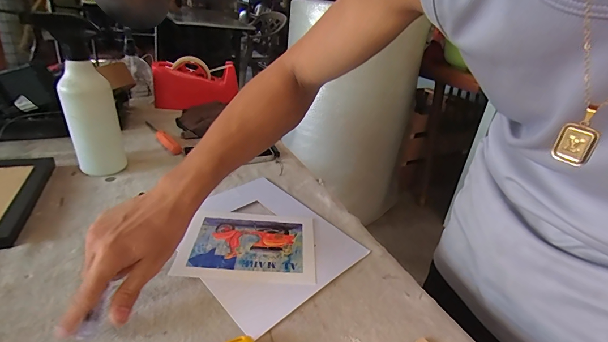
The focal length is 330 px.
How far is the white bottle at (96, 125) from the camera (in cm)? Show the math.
Edges: (75, 60), (109, 175)
Physical size: about 18.9 cm
Size in the image = sqrt((109 - 75)^2 + (175 - 60)^2) = 120 px
Distance from the camera = focal length * physical size / size in the image = 330 * 18.9 / 120 = 52.0 cm
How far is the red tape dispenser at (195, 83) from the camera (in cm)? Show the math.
Edges: (153, 88), (237, 75)
Physical size: about 21.2 cm
Size in the image = sqrt((237 - 153)^2 + (88 - 75)^2) = 85 px
Distance from the camera = focal length * physical size / size in the image = 330 * 21.2 / 85 = 82.3 cm
